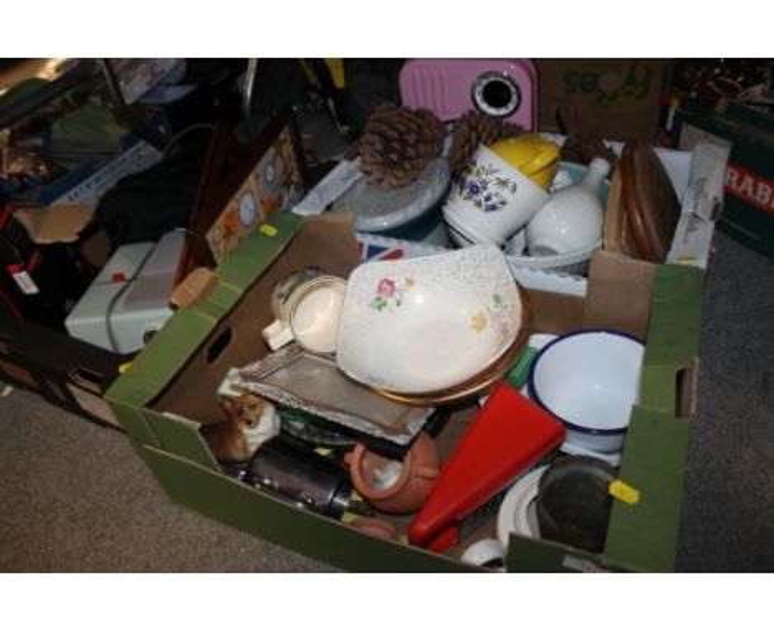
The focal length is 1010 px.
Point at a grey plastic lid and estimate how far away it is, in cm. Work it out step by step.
Pixel: (394, 200)
Endpoints: (333, 208), (449, 180)
Size in the image = √((449 - 333)² + (208 - 180)²) = 119 px
Actual size ≈ 15.3 cm
Distance from the camera = focal length · actual size / size in the image = 1010 · 15.3 / 119 = 129.9 cm
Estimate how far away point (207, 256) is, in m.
1.232
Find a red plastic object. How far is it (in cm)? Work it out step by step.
Pixel: (485, 463)
Endpoints: (414, 544), (536, 405)
Size in the image = √((536 - 414)² + (544 - 405)²) = 185 px
Actual size ≈ 19.3 cm
Distance from the camera = focal length · actual size / size in the image = 1010 · 19.3 / 185 = 105.4 cm
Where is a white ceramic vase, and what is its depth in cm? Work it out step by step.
Pixel: (569, 215)
Endpoints: (536, 255), (609, 164)
Size in the image = √((609 - 536)² + (255 - 164)²) = 117 px
Actual size ≈ 13.8 cm
Distance from the camera = focal length · actual size / size in the image = 1010 · 13.8 / 117 = 119.1 cm
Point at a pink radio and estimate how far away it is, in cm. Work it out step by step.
Pixel: (473, 88)
Endpoints: (401, 81), (536, 94)
Size in the image = √((536 - 401)² + (94 - 81)²) = 136 px
Actual size ≈ 19.3 cm
Distance from the camera = focal length · actual size / size in the image = 1010 · 19.3 / 136 = 143.3 cm
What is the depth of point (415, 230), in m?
1.301
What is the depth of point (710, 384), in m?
1.375
